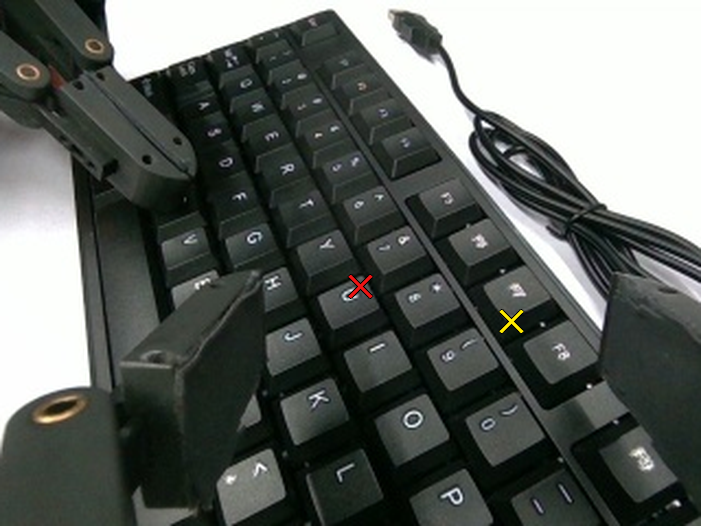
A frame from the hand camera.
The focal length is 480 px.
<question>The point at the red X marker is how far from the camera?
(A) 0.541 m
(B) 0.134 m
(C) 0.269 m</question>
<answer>B</answer>
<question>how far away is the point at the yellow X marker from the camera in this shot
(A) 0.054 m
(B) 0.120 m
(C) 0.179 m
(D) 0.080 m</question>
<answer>B</answer>
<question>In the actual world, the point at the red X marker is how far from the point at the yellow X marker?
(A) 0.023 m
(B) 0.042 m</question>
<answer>B</answer>
